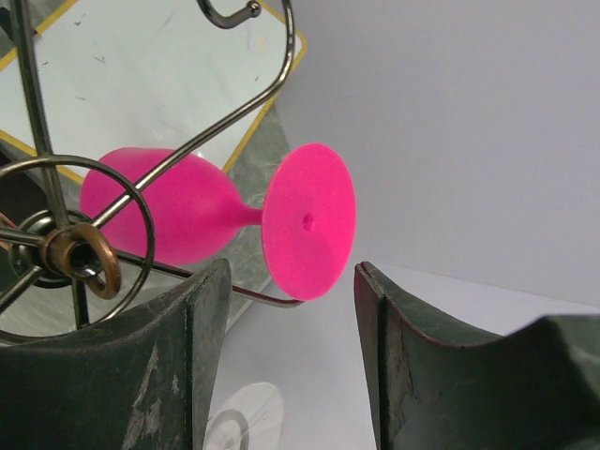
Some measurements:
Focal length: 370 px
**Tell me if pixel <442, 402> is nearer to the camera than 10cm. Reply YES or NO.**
YES

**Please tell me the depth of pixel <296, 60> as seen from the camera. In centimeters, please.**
44.8cm from the camera.

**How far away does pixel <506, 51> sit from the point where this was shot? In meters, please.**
Depth: 0.401m.

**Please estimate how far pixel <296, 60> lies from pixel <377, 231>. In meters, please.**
approx 0.331m

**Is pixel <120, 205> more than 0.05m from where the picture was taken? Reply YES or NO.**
YES

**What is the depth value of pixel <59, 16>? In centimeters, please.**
Maybe 34.3cm.

